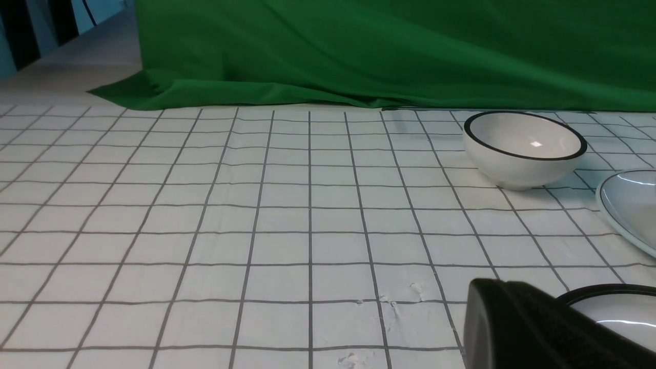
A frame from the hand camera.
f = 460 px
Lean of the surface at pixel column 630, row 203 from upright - 77°
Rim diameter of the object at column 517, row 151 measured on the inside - 4.1 in
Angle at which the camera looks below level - 31°
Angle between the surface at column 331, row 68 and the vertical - 0°
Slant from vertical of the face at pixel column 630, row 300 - 33°
